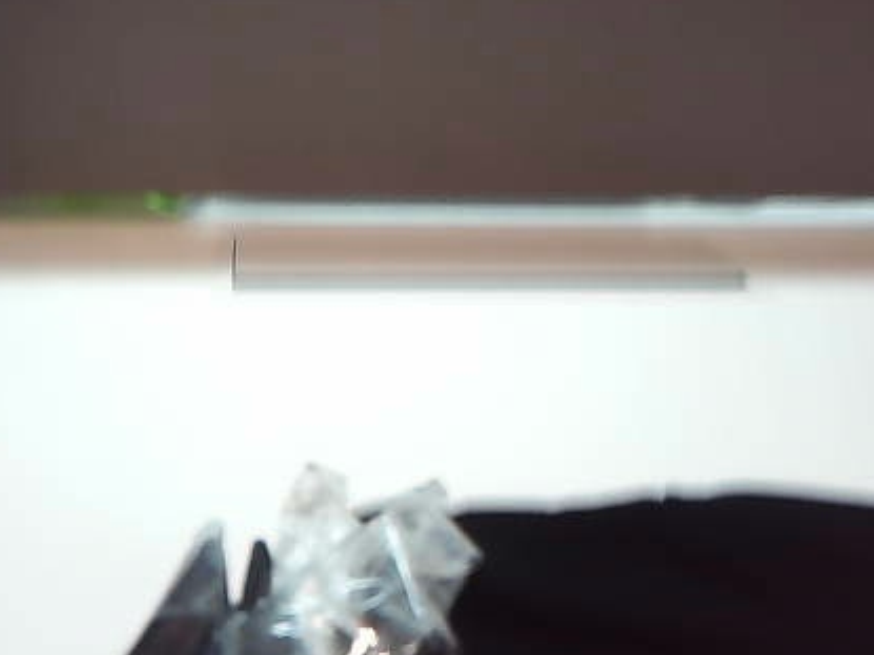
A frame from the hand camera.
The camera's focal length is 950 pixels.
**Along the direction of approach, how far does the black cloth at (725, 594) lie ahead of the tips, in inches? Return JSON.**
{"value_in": 7}

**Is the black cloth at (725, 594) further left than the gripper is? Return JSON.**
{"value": false}

